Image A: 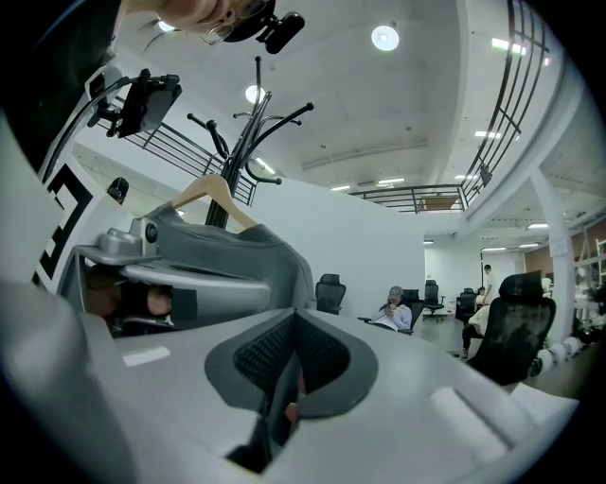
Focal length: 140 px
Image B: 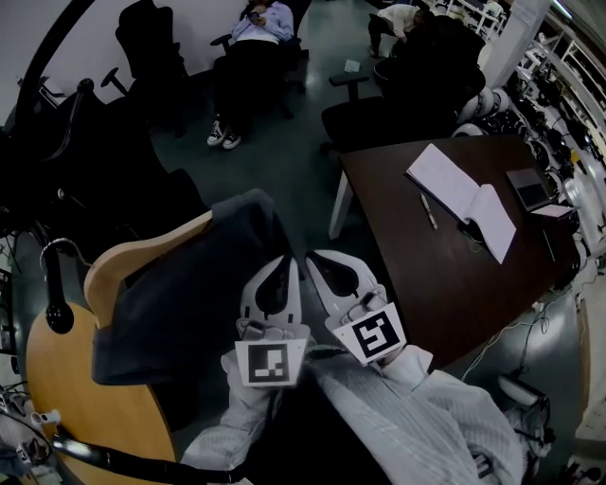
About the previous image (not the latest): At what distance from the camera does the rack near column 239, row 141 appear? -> 0.34 metres
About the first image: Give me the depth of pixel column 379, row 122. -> 3.41 metres
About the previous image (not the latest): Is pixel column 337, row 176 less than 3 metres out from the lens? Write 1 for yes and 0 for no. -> 0
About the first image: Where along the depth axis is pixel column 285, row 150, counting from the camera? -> 5.07 metres
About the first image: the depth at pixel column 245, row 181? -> 4.01 metres
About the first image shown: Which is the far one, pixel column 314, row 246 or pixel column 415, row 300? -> pixel column 314, row 246
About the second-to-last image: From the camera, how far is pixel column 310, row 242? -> 2.56 metres
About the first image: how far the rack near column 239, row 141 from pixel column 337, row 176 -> 6.59 metres
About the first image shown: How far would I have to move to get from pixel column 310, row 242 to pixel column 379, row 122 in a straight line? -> 4.43 metres
